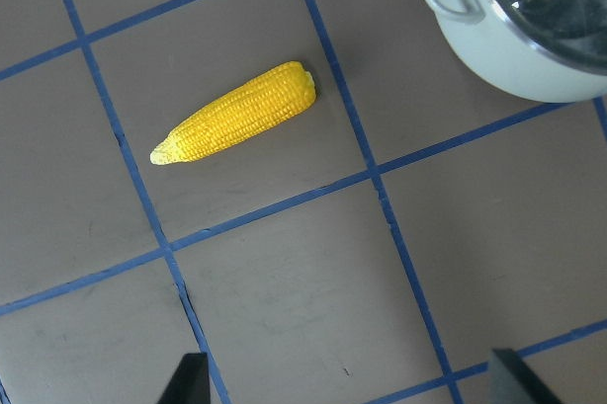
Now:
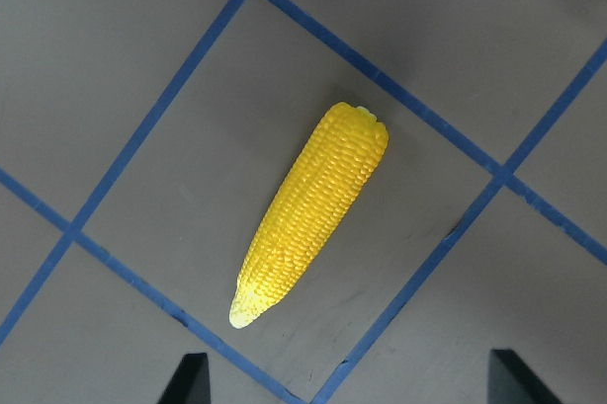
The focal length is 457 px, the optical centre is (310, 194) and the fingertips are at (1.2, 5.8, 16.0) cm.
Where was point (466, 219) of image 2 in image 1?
[335, 185]
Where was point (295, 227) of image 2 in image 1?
[224, 117]
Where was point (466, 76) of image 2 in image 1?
[386, 97]
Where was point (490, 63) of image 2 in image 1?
[406, 98]
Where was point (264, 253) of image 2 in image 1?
[196, 122]
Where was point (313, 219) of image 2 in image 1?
[238, 119]
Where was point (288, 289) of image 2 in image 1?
[198, 156]
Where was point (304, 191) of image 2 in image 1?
[243, 99]
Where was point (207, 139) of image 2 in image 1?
[205, 35]
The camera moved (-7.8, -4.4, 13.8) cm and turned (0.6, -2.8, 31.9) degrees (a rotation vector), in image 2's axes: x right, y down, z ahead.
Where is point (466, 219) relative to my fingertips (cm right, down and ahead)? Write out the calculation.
Match in image 1: (335, 185)
Lens distortion: small
With the camera's turn undone = (335, 185) rotated by (-0.6, 2.8, -31.9) degrees = (349, 172)
Disparity in x = 349 - 466 = -117 px
Pixels from centre = 349 - 310 = 39 px
Depth = (focal length × move right - pixels from centre × move ahead) / disparity = (457 × (-7.8) - 39 × 13.8) / (-117) = (-3564.6 - 538.2) / (-117) = -4102.8 / (-117) = 35.1 cm
Right of the camera = (x - centre x) × depth / focal length = (466 - 310) × 35.1 / 457 = 12.0 cm
Down from the camera = (y - centre y) × depth / focal length = (219 - 194) × 35.1 / 457 = 1.9 cm
Offset = (right, down, depth) - fingertips = (12.0, 1.9, 35.1) - (1.2, 5.8, 16.0) = (10.8, -3.9, 19.1) cm
Between the fingers? no
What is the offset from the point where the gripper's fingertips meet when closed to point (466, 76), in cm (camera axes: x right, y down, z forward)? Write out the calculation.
Match in image 1: (386, 97)
Lens distortion: small
With the camera's turn undone = (386, 97) rotated by (-0.6, 2.8, -31.9) degrees = (346, 70)
Disparity in x = 346 - 466 = -120 px
Pixels from centre = 346 - 310 = 36 px
Depth = (focal length × move right - pixels from centre × move ahead) / disparity = (457 × (-7.8) - 36 × 13.8) / (-120) = (-3564.6 - 496.8) / (-120) = -4061.4 / (-120) = 33.8 cm
Right of the camera = (x - centre x) × depth / focal length = (466 - 310) × 33.8 / 457 = 11.5 cm
Down from the camera = (y - centre y) × depth / focal length = (76 - 194) × 33.8 / 457 = -8.7 cm
Offset = (right, down, depth) - fingertips = (11.5, -8.7, 33.8) - (1.2, 5.8, 16.0) = (10.3, -14.5, 17.8) cm
Between the fingers? no
